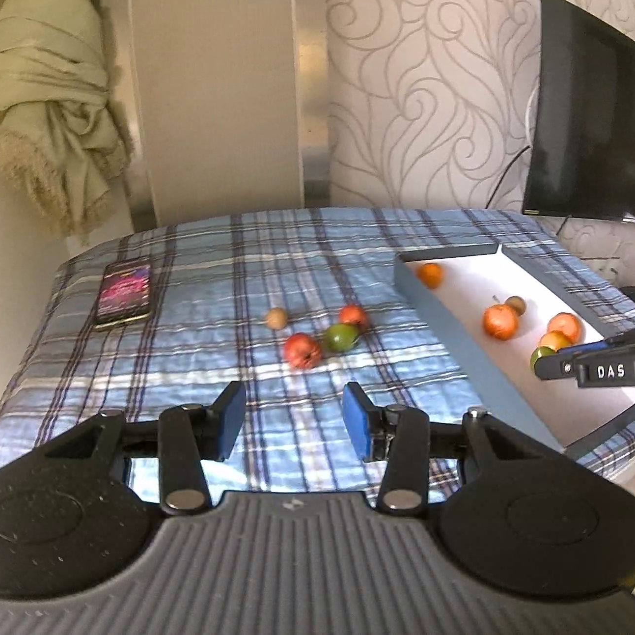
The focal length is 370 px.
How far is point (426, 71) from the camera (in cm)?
60.9
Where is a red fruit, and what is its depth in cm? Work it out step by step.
Position in the image: (302, 349)
Opposite edges: (283, 350), (320, 350)
Apparent span = 320 - 283 = 37 px
Physical span ≈ 3.5 cm
Distance from the camera = focal length × physical span / apparent span = 370 × 3.5 / 37 = 35.0 cm
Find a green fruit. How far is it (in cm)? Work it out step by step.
Position in the image: (340, 336)
Opposite edges: (324, 337), (358, 337)
Apparent span = 358 - 324 = 34 px
Physical span ≈ 3.3 cm
Distance from the camera = focal length × physical span / apparent span = 370 × 3.3 / 34 = 35.9 cm
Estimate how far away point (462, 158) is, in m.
0.725
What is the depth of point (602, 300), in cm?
40.9
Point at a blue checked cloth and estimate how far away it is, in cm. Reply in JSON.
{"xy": [220, 272], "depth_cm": 49.8}
